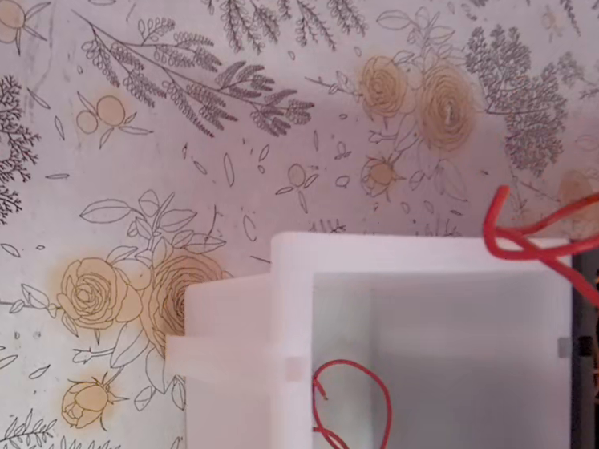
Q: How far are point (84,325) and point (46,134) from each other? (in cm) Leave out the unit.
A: 6.9
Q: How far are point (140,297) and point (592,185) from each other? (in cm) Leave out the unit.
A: 28.9
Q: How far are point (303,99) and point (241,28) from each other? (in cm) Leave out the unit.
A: 4.0
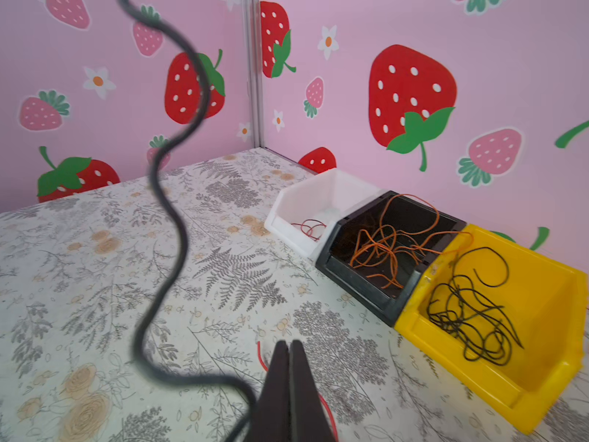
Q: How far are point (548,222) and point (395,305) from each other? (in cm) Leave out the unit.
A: 28.6
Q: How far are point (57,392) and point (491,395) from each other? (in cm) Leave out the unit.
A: 41.0
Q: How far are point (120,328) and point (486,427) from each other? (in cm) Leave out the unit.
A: 39.8
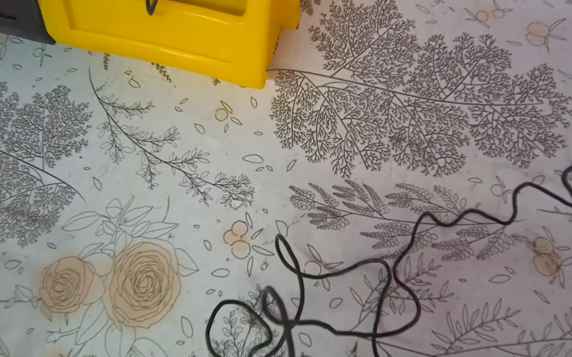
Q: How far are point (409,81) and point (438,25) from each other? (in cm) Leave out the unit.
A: 3.9
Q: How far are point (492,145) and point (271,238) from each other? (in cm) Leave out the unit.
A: 12.1
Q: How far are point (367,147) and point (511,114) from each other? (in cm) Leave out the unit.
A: 7.6
